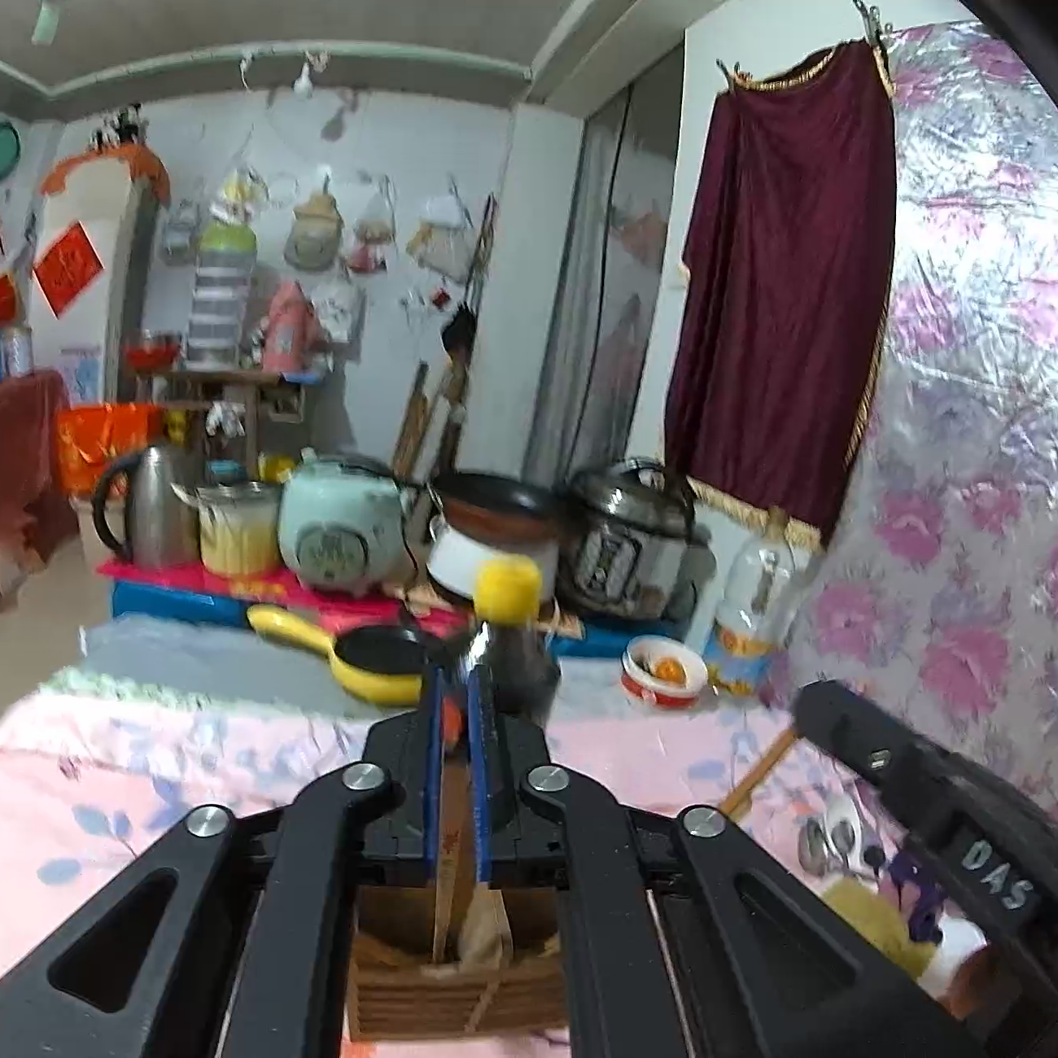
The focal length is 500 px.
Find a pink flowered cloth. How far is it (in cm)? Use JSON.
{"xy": [76, 784], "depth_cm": 31.9}
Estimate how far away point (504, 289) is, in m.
1.894
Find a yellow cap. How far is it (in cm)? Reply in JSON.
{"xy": [509, 585], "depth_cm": 25.1}
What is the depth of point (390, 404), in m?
2.224
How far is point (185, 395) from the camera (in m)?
1.783
